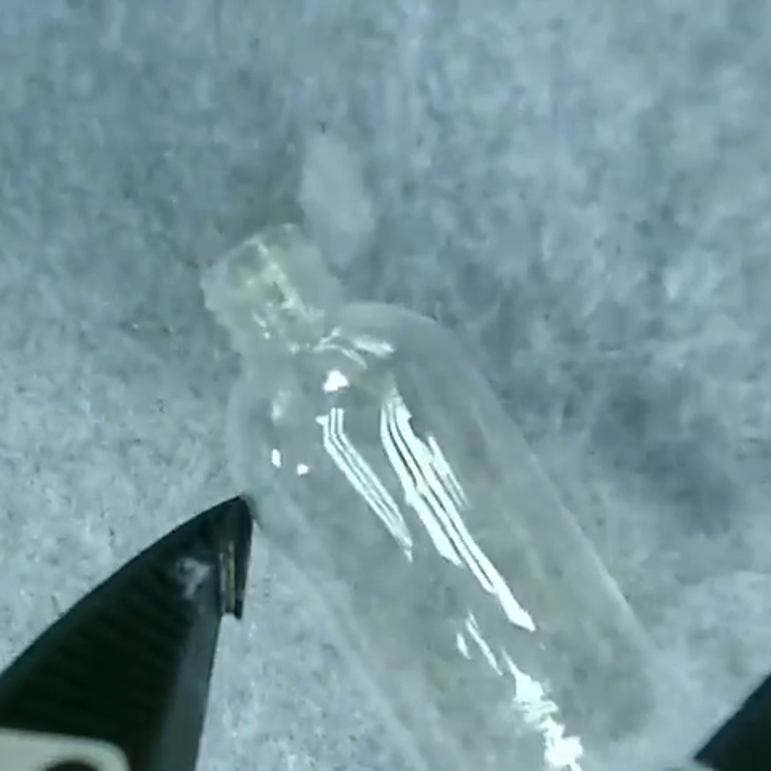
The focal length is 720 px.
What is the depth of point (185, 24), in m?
0.13
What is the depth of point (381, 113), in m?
0.12
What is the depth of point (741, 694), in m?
0.13
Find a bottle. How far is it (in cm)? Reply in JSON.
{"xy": [386, 473], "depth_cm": 12.6}
